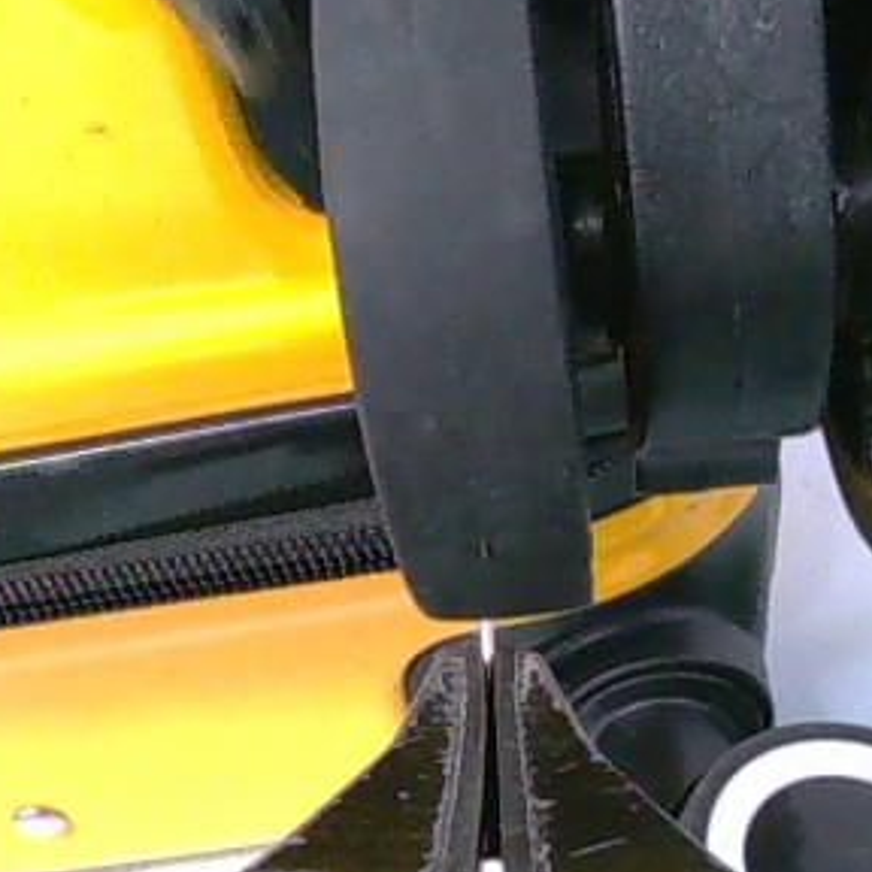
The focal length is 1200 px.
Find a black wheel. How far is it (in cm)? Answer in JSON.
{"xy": [440, 192], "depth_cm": 7.5}
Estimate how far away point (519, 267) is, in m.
0.075
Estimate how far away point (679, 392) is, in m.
0.085
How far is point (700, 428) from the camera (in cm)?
8.8
